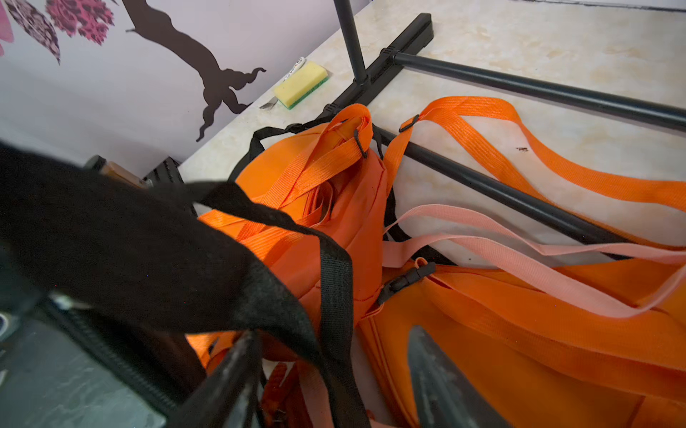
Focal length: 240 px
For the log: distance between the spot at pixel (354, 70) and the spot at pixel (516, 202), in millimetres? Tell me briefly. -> The distance is about 312 millimetres.
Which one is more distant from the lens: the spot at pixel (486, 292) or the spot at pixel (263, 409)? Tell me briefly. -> Looks like the spot at pixel (486, 292).
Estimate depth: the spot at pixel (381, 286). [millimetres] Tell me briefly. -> I'd estimate 213 millimetres.
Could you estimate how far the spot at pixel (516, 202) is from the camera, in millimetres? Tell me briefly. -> 268 millimetres or so.
